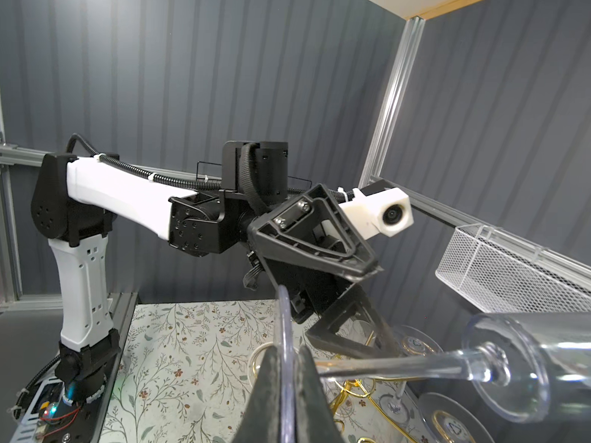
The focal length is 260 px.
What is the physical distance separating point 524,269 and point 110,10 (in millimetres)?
945

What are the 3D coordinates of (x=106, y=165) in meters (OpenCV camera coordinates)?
(-0.255, -0.071, 0.337)

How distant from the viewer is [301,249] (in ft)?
0.525

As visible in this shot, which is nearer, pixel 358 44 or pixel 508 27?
pixel 508 27

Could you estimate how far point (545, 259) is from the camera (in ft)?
1.578

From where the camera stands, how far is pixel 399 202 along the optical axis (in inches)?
9.12

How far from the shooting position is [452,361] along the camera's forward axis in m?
0.124

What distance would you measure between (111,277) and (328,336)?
80.3cm

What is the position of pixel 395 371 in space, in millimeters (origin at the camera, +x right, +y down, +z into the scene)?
(46, 65, 120)

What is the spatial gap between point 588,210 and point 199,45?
2.824 ft

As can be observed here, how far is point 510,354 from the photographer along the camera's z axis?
0.120m

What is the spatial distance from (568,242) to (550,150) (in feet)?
0.546

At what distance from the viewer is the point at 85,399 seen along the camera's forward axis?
0.492 meters

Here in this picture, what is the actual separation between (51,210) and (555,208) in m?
0.837

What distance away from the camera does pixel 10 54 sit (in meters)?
0.514

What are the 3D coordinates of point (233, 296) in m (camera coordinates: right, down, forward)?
(-0.228, 0.255, 0.936)

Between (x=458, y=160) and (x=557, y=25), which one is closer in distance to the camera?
(x=557, y=25)

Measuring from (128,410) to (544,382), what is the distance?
0.658 m

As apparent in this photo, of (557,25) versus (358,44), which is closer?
(557,25)

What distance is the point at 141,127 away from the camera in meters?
0.645

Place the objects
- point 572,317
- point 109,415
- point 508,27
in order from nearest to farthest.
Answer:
point 572,317 → point 109,415 → point 508,27

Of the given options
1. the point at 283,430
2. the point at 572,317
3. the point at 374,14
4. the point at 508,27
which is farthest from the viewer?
the point at 374,14

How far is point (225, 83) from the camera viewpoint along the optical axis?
2.223 feet
